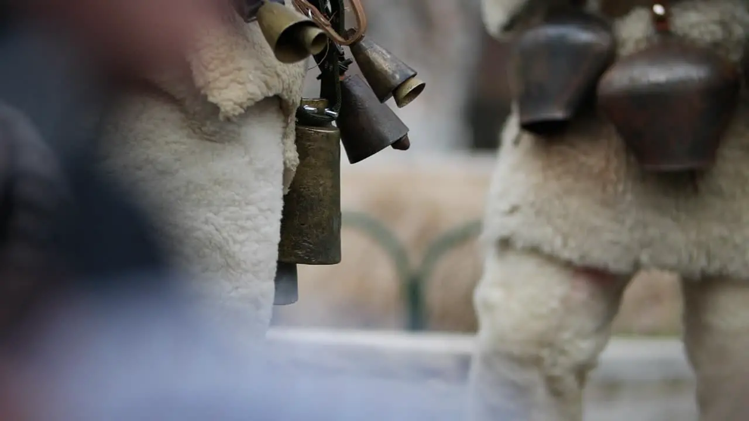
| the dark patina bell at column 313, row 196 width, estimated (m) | 0.08 |
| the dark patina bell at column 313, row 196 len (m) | 0.25 |
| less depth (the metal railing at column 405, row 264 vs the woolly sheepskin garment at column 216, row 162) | woolly sheepskin garment |
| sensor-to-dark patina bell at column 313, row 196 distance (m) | 1.79 |
